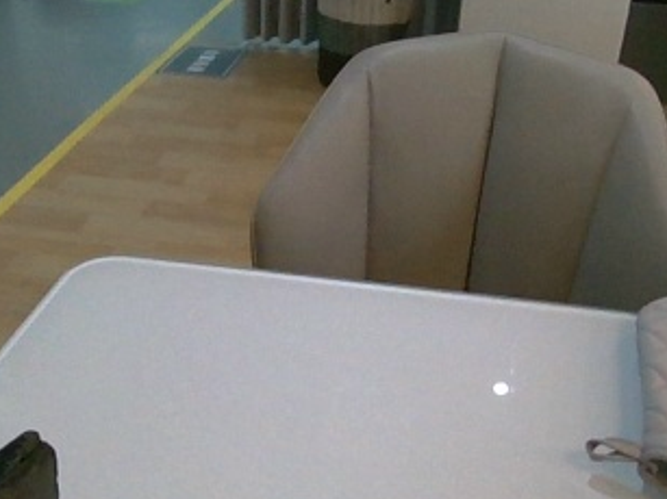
how far away is the chairs at (x=481, y=168) from the camera in this shot
(Unit: centimetres) A rough figure will do.
90

Guess how far point (x=305, y=142) is from the lens. (Unit: centimetres) A rough figure will do.
88

i need the depth for point (x=583, y=79)
(Unit: centimetres) A rough figure will do.
86

Which would the camera see as farther away: point (x=598, y=152) or point (x=609, y=411)?
point (x=598, y=152)

What's the distance between point (x=609, y=411) and the chairs at (x=481, y=168), in centimetres? A rough figure will do.
32

